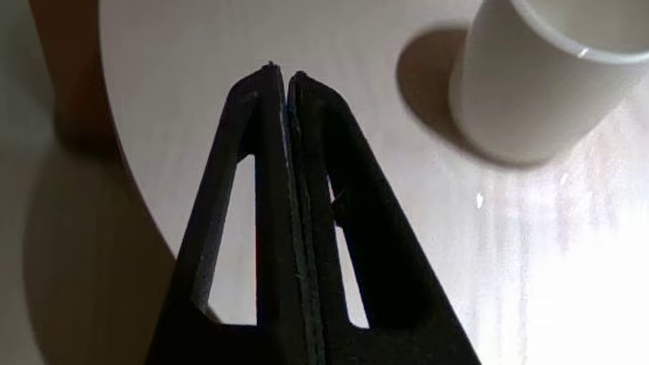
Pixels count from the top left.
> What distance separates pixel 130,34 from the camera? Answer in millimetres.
I'd estimate 391 millimetres.
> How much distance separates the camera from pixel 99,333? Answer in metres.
Roughly 1.04 metres from the viewpoint.
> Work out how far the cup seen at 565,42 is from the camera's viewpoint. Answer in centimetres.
Roughly 31 centimetres from the viewpoint.
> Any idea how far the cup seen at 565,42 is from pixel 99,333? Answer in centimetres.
That's roughly 88 centimetres.
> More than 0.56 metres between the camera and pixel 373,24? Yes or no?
No
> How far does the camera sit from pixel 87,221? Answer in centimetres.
Roughly 110 centimetres from the viewpoint.
